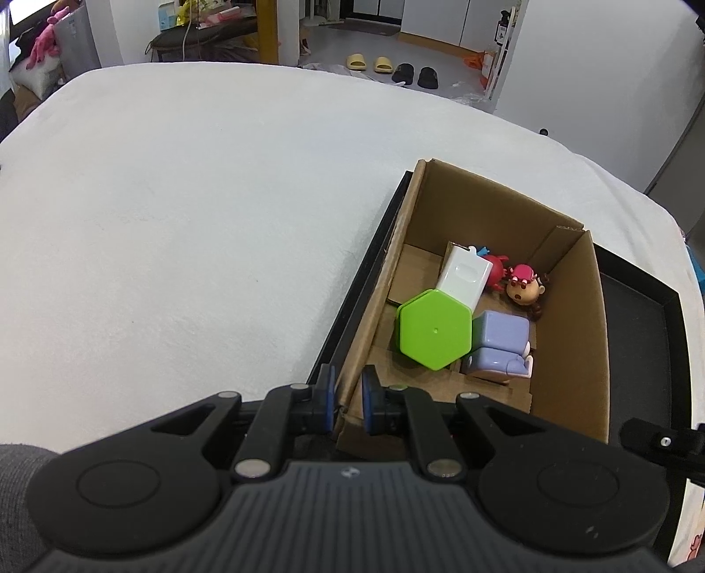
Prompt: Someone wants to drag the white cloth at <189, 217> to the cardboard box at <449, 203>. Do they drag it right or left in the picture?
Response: Right

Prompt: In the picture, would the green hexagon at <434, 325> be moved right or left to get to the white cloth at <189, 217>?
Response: Left

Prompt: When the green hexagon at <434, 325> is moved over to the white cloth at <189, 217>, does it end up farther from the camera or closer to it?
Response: Farther

